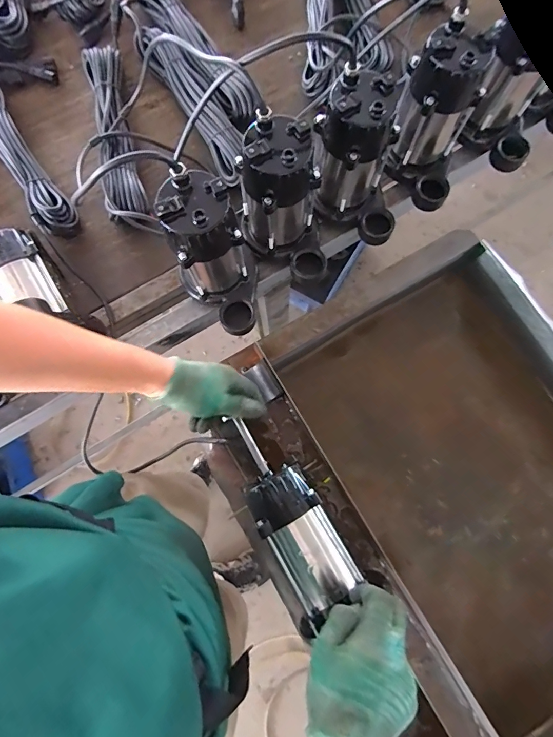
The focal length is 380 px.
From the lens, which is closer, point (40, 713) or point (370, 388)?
point (40, 713)

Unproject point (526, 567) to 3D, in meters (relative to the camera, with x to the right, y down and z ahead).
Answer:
(0.440, 0.350, 0.689)

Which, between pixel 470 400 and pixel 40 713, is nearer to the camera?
pixel 40 713

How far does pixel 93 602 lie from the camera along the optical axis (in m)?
0.25

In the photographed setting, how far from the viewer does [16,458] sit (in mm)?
1303

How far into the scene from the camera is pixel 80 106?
2.220ft

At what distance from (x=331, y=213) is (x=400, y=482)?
52.1cm

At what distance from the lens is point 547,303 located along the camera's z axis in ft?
4.92

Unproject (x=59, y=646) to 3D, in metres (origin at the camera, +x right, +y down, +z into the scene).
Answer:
(-0.120, 0.154, 0.217)

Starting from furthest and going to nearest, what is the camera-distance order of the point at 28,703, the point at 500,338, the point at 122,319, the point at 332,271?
the point at 332,271 > the point at 500,338 > the point at 122,319 > the point at 28,703

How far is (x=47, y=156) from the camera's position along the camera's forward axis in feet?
2.26

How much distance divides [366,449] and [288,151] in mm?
590

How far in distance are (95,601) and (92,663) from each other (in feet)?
0.11

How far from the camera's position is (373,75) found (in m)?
0.47

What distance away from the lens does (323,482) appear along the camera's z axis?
57.6 cm

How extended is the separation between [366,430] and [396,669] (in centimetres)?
50.0

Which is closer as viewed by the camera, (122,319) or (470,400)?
(122,319)

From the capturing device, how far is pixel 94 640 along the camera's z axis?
0.24 meters

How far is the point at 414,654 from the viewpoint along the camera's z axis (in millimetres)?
539

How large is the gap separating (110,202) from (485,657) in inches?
37.47

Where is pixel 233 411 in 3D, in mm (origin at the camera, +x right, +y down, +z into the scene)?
(-54, 54, 482)

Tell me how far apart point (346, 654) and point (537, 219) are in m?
1.65

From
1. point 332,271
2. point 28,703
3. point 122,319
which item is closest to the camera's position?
point 28,703
